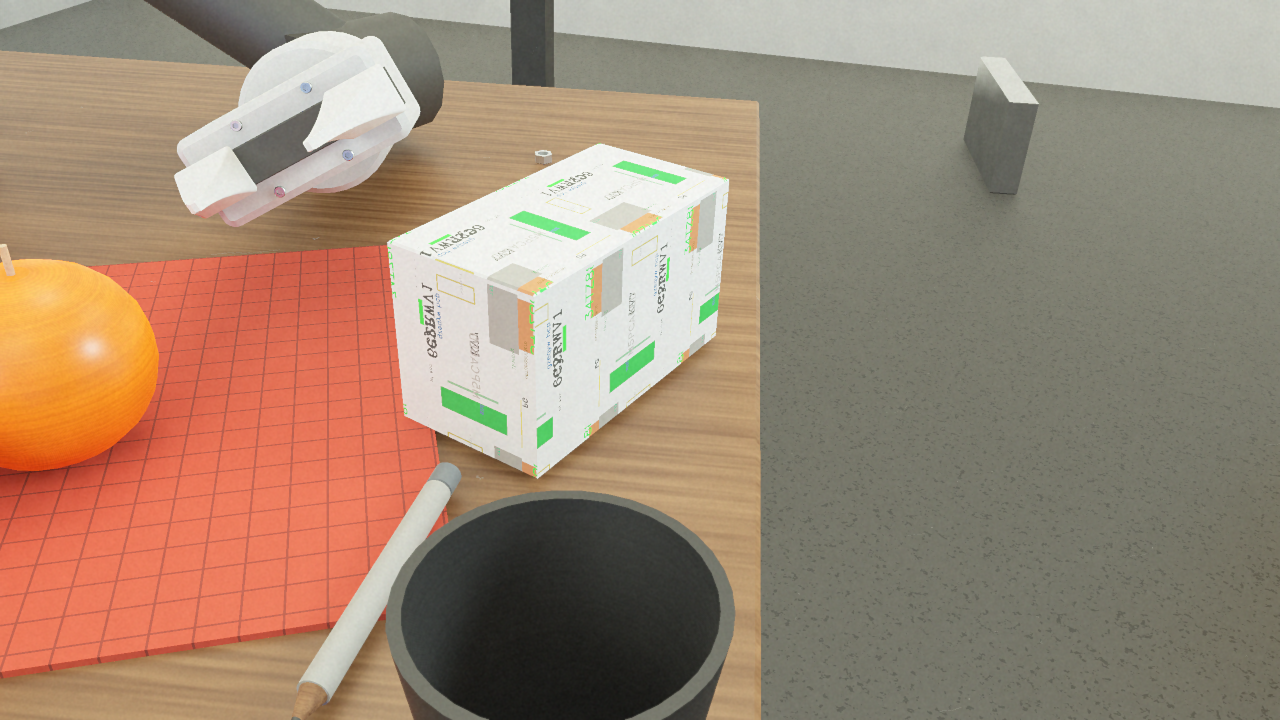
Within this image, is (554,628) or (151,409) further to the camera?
(151,409)

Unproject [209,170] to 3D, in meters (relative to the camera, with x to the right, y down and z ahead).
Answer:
(-0.172, -0.076, 0.416)

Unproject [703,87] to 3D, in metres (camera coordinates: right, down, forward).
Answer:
(0.181, -0.775, 2.957)

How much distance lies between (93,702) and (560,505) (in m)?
0.147

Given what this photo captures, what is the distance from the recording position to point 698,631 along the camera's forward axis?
22.7 centimetres

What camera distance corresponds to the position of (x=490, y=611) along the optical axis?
0.244m

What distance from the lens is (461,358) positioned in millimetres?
358

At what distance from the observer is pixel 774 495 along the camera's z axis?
4.621 feet

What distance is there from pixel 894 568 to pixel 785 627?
0.181 meters

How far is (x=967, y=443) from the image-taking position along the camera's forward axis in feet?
5.013

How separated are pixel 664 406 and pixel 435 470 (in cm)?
10.0

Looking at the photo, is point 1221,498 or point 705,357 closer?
point 705,357

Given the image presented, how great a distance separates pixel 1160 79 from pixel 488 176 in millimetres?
3001

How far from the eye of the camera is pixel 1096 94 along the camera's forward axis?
119.77 inches

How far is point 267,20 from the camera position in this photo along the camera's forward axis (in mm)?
565

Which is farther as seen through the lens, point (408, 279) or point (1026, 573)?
point (1026, 573)

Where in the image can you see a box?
(556, 301)

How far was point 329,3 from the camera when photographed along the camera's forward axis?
139.89 inches
